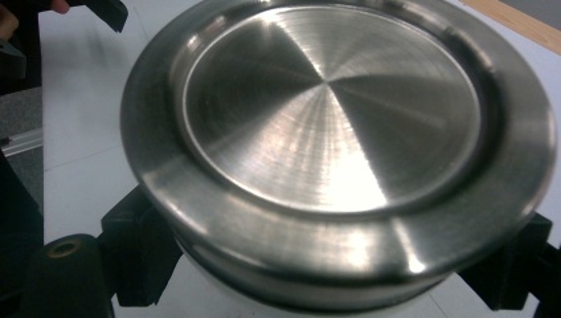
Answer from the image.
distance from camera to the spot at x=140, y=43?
31.9 cm
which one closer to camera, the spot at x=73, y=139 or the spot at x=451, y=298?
The spot at x=451, y=298
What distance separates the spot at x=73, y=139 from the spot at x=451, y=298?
29.7 cm
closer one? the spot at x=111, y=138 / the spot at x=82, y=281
The spot at x=82, y=281
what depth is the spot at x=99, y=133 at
24.2 cm
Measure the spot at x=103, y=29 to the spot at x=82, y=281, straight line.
36.2 cm
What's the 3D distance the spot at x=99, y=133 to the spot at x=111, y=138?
1.3 cm
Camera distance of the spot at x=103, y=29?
33.1 cm
